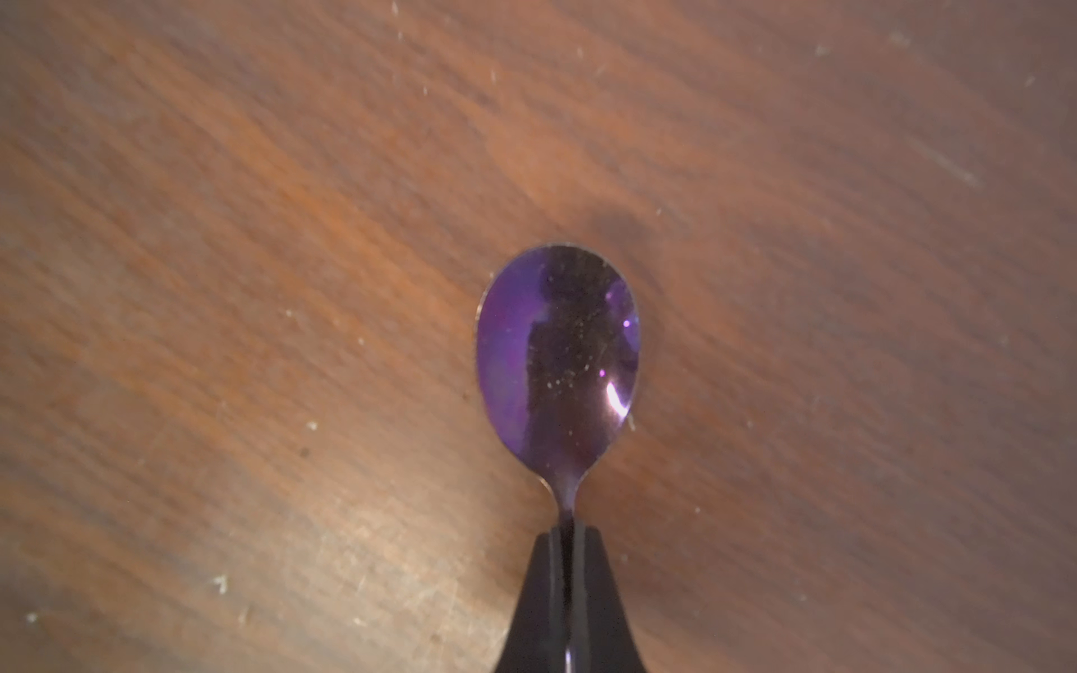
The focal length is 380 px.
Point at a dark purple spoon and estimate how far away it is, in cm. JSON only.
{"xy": [558, 318], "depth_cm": 9.0}
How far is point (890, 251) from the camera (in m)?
0.099
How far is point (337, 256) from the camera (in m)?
0.103
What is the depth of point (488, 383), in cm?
9.2
